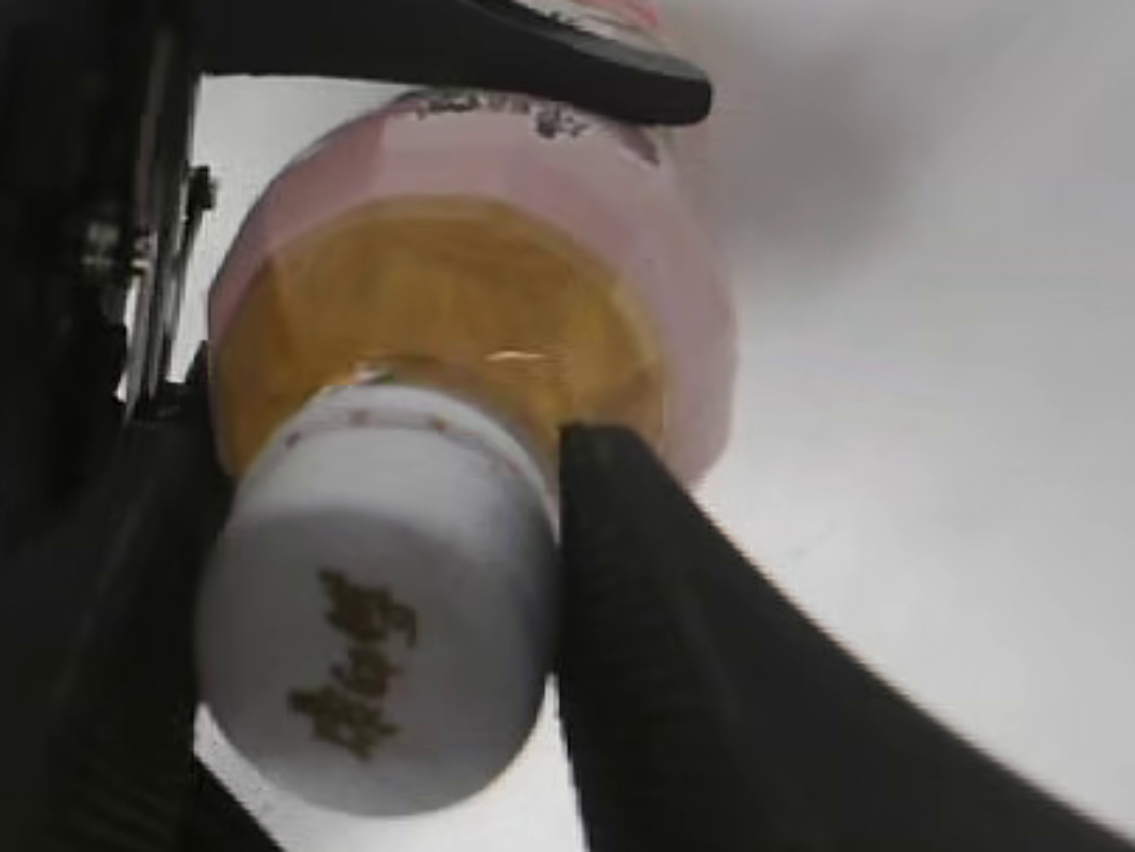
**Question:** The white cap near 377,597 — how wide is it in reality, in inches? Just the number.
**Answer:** 1

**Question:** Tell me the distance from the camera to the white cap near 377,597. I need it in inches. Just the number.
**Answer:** 4

